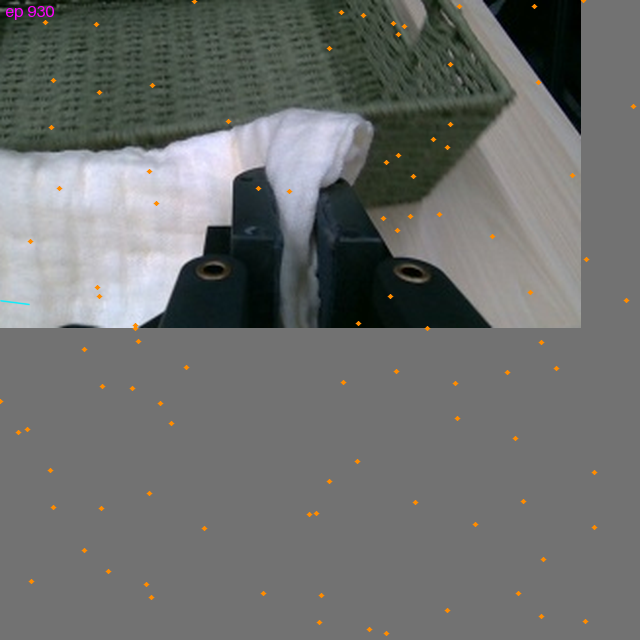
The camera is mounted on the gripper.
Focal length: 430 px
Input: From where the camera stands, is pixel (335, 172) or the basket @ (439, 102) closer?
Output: Pixel (335, 172)
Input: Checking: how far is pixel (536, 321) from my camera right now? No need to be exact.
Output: 12 inches
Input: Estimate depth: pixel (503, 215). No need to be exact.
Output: 13 inches
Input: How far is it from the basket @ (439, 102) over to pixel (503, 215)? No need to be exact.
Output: 6 inches
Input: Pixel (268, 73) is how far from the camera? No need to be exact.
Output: 15 inches
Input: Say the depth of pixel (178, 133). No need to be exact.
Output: 8 inches
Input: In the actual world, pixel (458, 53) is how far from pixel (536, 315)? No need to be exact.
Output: 7 inches
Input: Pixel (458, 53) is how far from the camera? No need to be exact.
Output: 11 inches
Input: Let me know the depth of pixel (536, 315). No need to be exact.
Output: 12 inches
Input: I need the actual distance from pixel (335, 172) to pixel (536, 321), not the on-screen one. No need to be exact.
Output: 11 inches
